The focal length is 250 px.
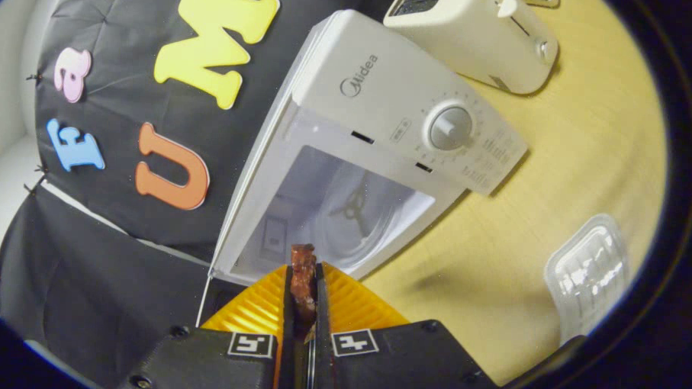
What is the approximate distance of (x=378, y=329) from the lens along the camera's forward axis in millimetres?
71

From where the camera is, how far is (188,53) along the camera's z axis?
17.60 inches

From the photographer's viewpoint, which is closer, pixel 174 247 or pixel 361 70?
pixel 361 70

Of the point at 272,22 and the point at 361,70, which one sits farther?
the point at 272,22

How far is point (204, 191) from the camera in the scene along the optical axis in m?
0.727

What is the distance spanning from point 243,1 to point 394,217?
0.645 meters

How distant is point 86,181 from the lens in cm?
59.0

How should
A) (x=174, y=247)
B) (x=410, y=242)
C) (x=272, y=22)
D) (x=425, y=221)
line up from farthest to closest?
1. (x=174, y=247)
2. (x=272, y=22)
3. (x=410, y=242)
4. (x=425, y=221)

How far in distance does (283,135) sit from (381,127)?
7.5 centimetres

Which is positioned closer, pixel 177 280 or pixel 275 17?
pixel 275 17

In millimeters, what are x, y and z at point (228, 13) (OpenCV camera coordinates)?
(-266, -513, 394)

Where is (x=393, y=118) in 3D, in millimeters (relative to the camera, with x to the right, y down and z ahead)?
(36, -60, 165)

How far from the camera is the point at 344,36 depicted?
0.119m

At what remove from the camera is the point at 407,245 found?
0.382 metres

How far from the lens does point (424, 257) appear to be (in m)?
0.339

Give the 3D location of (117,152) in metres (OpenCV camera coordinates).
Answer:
(-0.796, -0.149, 0.570)

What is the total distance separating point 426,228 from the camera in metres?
0.353

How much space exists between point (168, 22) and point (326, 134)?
2.209ft

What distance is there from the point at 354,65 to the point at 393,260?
1.153 ft

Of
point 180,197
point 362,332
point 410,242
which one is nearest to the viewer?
point 362,332

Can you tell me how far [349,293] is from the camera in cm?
10.6

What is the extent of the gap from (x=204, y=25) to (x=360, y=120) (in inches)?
23.99

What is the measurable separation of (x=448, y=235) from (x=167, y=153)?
799mm
